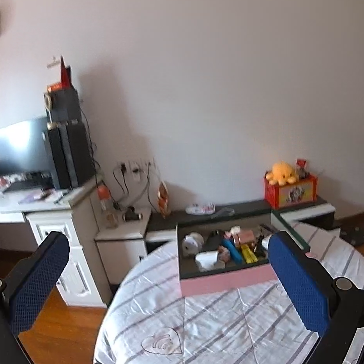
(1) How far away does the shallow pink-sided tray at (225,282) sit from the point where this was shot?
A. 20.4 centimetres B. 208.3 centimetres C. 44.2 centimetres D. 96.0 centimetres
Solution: C.
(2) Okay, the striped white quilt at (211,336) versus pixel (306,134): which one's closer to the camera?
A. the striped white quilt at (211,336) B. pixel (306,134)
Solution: A.
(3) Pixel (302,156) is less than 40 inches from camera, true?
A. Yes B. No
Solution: B.
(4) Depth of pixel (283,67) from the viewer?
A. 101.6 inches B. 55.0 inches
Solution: B.
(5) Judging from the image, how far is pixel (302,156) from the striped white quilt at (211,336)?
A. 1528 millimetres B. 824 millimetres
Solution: A.
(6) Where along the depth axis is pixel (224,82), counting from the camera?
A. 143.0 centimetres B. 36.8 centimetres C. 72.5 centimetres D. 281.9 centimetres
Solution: A.
